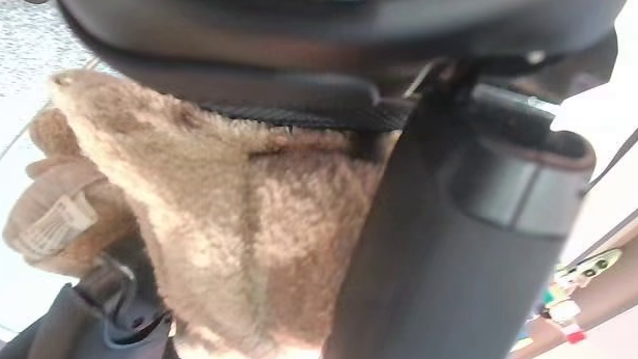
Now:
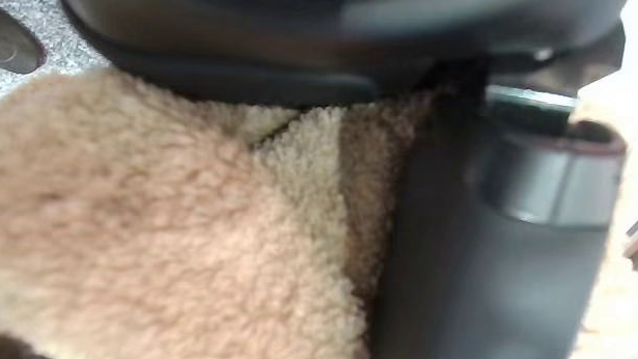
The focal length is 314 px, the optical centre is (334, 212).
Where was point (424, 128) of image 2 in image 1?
moved
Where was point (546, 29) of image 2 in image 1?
on the gripper
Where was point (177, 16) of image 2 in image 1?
on the gripper
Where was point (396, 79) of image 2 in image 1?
on the gripper
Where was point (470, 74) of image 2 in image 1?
on the gripper
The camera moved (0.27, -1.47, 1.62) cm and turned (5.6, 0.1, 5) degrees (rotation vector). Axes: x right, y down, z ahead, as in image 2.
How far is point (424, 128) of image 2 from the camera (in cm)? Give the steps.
In image 1: it moved, so can't triangulate
Estimated depth ≈ 6.3 cm
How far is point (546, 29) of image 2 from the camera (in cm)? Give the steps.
In image 1: it moves with the camera, so can't triangulate
Estimated depth ≈ 5.0 cm
